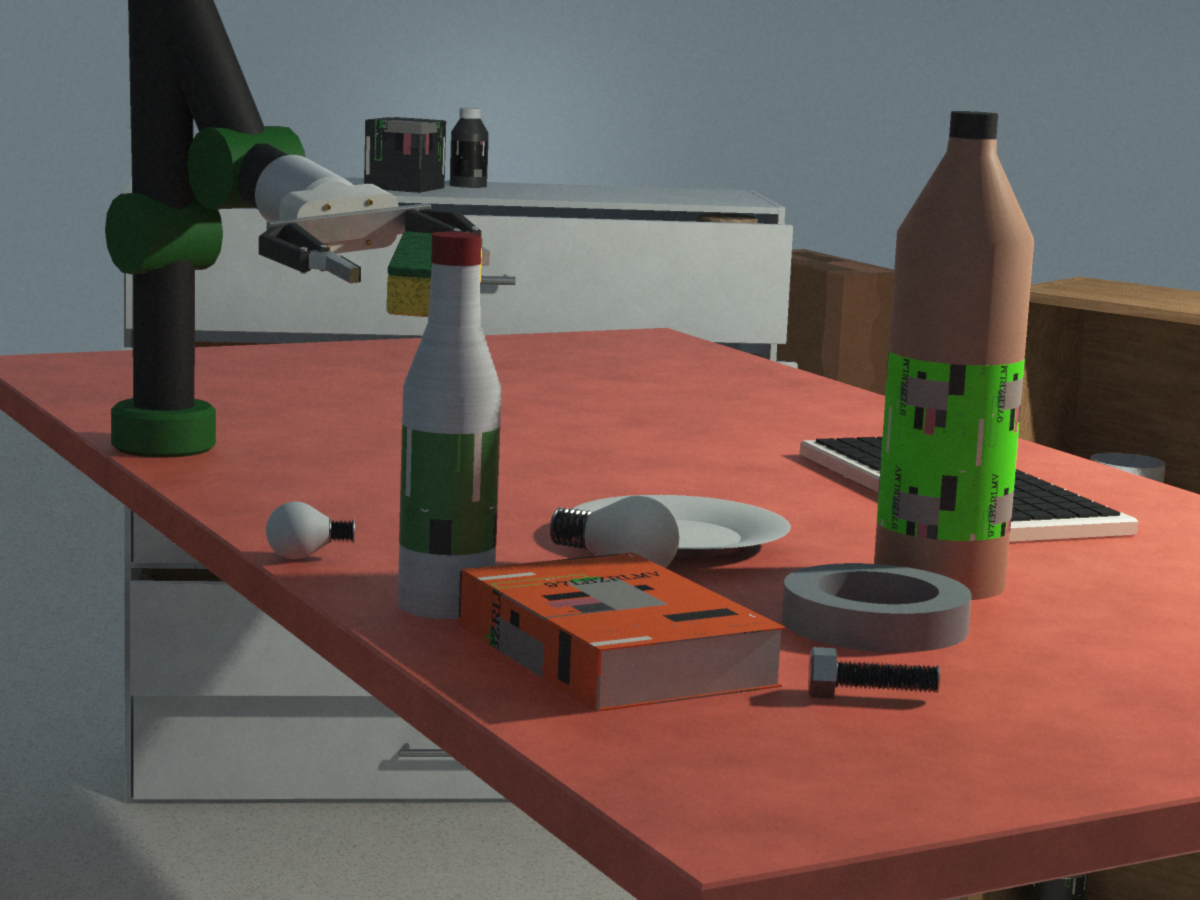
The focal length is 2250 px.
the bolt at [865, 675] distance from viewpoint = 1.25m.
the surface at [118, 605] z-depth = 4.01m.
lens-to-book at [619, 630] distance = 1.24m.
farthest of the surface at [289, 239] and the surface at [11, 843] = The surface at [11, 843].
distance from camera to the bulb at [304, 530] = 1.47m.
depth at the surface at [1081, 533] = 1.63m.
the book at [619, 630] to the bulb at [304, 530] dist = 0.31m.
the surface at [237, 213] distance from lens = 2.81m.
